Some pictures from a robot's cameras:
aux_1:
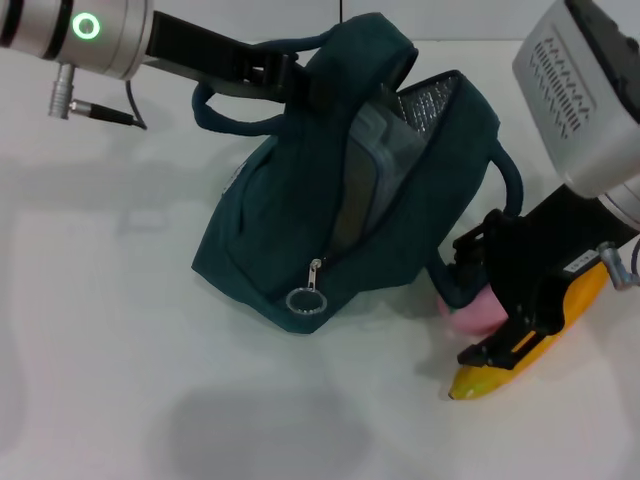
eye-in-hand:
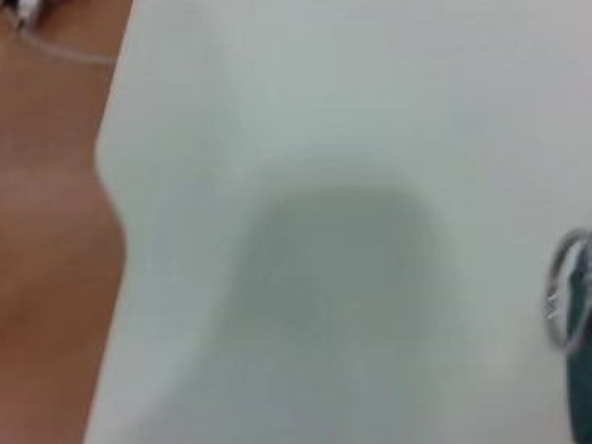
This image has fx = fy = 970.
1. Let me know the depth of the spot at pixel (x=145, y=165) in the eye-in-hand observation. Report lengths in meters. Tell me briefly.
0.387 m or so.
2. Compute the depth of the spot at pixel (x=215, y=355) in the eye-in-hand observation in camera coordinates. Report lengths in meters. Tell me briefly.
That's 0.339 m.
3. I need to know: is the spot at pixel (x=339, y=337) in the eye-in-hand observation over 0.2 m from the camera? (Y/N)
Y
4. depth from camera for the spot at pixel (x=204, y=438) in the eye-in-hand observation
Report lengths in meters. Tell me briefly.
Somewhere near 0.324 m.
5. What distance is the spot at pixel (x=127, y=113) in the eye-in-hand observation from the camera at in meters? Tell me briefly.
That's 0.403 m.
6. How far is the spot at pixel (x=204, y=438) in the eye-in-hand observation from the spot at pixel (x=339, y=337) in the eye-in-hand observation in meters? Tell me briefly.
I get 0.058 m.
